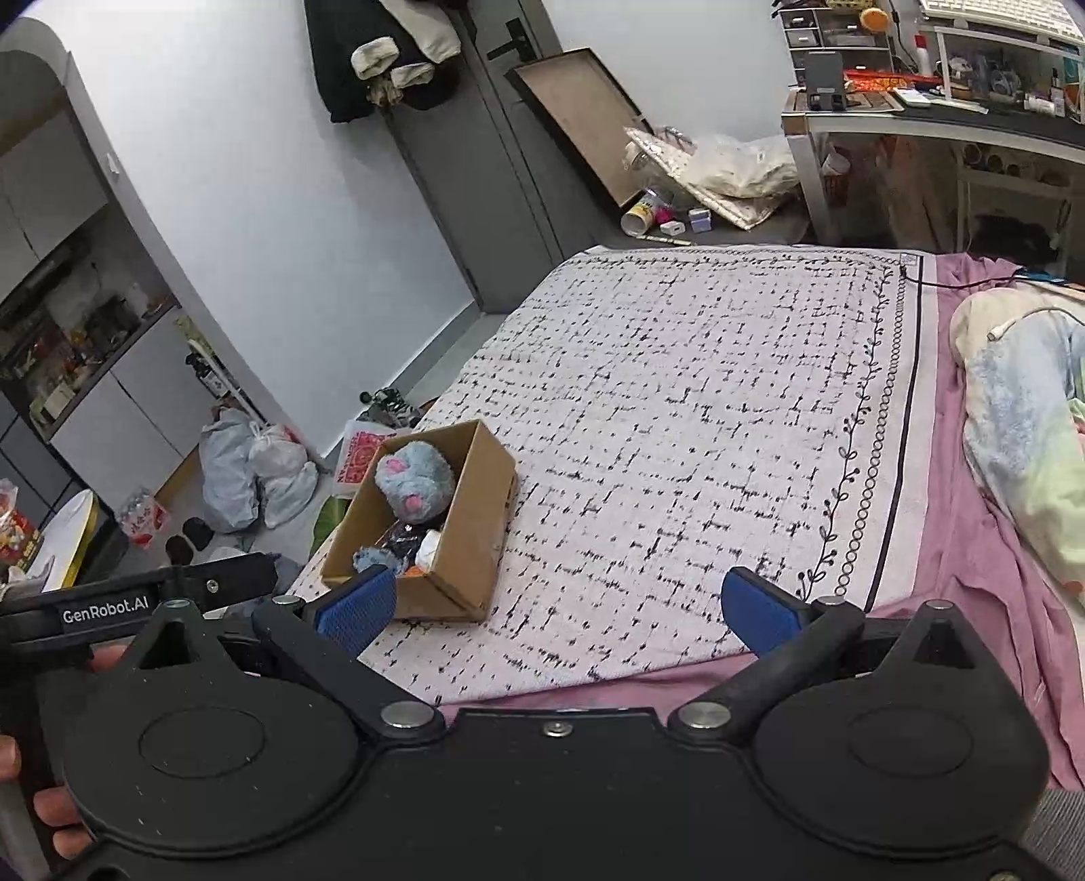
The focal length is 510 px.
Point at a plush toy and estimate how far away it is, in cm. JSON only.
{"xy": [416, 478], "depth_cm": 50.9}
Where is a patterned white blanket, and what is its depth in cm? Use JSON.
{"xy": [695, 414], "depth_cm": 54.5}
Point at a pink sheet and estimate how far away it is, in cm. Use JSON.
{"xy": [974, 561], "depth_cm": 28.1}
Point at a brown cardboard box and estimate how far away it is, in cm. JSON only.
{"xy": [458, 591], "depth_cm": 43.3}
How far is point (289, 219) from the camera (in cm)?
130.1
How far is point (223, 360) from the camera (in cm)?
135.4
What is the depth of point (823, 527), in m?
0.390
